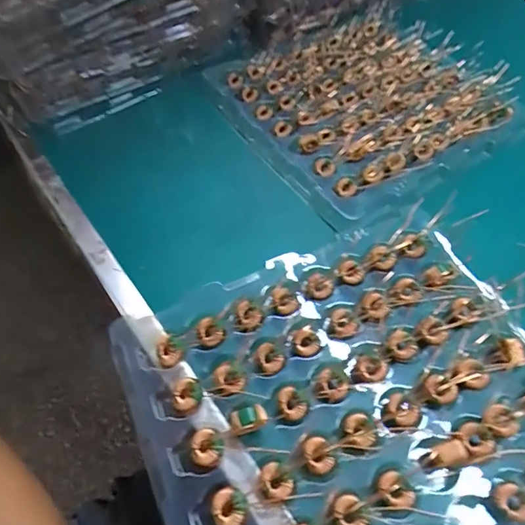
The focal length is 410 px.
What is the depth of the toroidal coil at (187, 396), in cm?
28.0
